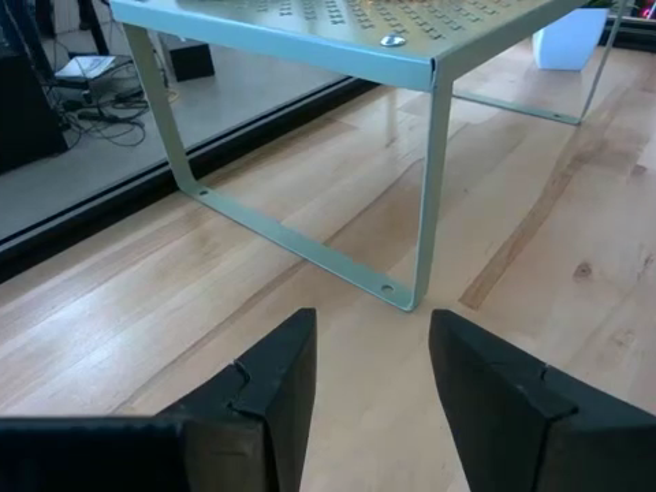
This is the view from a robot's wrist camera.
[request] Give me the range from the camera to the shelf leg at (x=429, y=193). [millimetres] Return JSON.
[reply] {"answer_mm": 192}
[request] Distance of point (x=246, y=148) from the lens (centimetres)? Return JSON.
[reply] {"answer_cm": 39.2}
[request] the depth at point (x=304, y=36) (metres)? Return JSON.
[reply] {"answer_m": 0.179}
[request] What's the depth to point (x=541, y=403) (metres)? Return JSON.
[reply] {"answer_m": 0.061}
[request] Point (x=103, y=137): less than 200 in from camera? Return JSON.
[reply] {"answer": true}
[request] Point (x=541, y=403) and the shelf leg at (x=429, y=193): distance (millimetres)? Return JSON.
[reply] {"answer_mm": 139}
